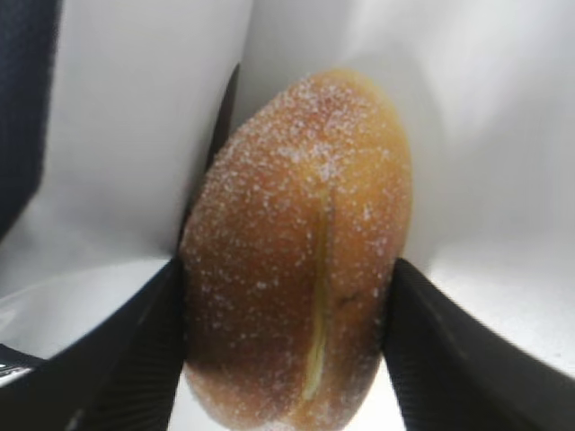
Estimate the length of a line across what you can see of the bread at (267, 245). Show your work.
Physical size ≈ 5.4 cm
Edges: (186, 228), (392, 272)
Size in the image = sqrt((392 - 186)^2 + (272 - 228)^2) = 211 px
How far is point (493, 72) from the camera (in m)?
0.125
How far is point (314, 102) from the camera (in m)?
0.111
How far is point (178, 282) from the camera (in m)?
0.107
